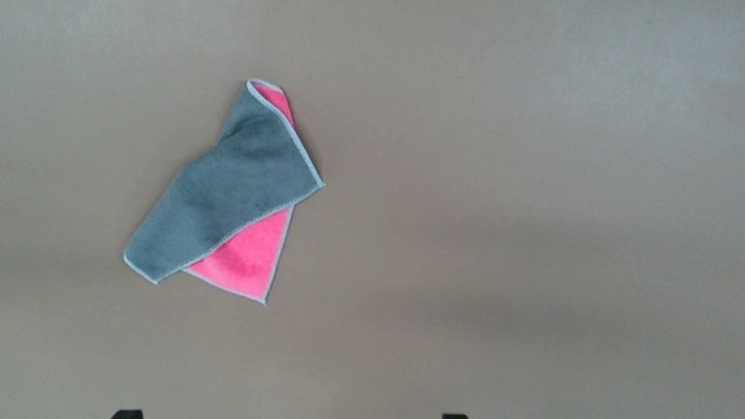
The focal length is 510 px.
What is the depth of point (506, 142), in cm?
54.0
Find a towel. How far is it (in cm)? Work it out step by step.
Pixel: (218, 223)
Edges: (188, 165), (284, 236)
Apparent span = √((284 − 188)² + (236 − 165)²) = 119 px
Actual span ≈ 13.0 cm
Depth = focal length × actual span ÷ apparent span = 510 × 13.0 ÷ 119 = 55.7 cm
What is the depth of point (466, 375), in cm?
62.3
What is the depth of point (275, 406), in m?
0.639
